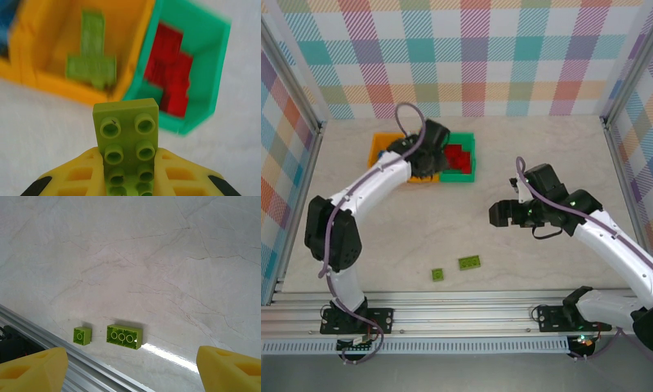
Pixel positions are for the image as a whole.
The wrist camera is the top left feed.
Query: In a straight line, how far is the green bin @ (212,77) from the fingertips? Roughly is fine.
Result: 19 centimetres
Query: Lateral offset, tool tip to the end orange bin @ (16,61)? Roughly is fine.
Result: left by 12 centimetres
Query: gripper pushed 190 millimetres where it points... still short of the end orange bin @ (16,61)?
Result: no
